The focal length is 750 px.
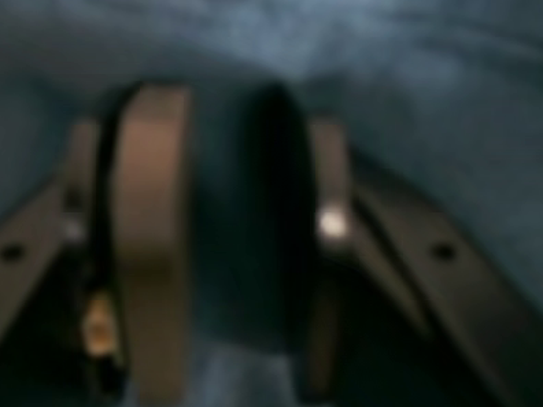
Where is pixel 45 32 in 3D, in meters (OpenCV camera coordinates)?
(-0.035, -0.026, 0.112)

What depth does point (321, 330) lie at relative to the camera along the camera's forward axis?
0.297 feet

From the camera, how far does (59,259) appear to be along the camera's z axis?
8.1 centimetres

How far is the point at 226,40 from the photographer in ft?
0.348

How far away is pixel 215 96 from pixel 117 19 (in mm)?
19

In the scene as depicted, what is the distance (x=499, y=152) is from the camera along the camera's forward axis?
105 mm

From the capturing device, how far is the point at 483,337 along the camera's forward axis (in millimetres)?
69

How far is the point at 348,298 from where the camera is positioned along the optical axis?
0.087 metres

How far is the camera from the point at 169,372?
93mm

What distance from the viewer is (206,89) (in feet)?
0.351

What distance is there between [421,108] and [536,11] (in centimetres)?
2.0

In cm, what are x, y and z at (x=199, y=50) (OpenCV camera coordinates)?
(-1.0, -2.2, 10.6)

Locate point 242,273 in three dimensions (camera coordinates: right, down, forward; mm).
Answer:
(-4, 10, 108)

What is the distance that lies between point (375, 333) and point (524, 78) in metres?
0.045

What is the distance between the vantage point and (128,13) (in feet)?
0.353
